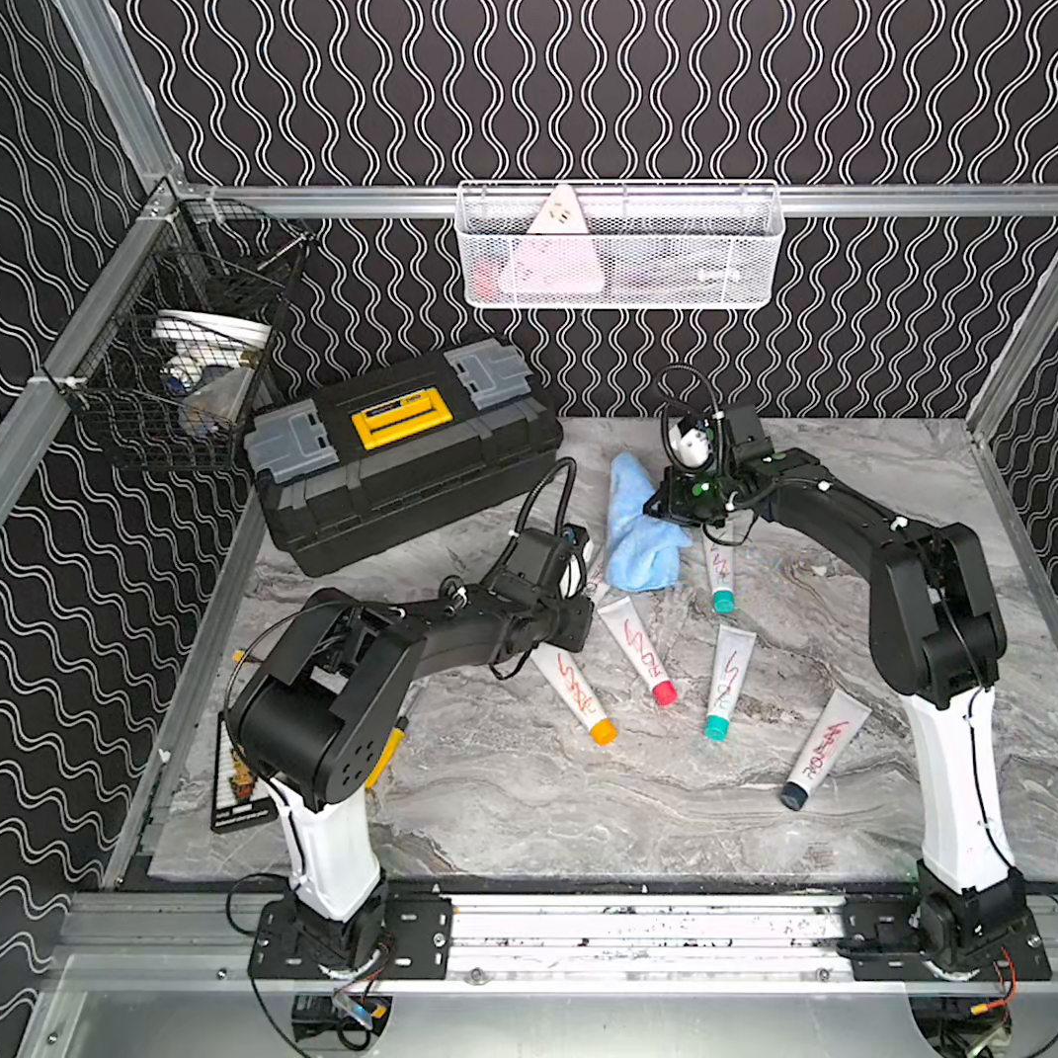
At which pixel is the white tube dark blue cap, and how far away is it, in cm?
(847, 714), 91.2 cm
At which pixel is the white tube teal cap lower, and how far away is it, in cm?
(732, 652), 95.3 cm
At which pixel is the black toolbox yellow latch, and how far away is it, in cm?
(404, 454), 96.3 cm
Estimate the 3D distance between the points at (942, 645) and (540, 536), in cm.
39.5
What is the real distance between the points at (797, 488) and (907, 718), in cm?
23.3
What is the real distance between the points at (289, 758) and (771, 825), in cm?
56.9
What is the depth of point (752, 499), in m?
0.770
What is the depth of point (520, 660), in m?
0.850
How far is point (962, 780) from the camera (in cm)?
62.6
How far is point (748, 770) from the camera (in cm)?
87.3
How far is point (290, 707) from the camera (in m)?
0.503
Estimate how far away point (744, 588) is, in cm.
102.9
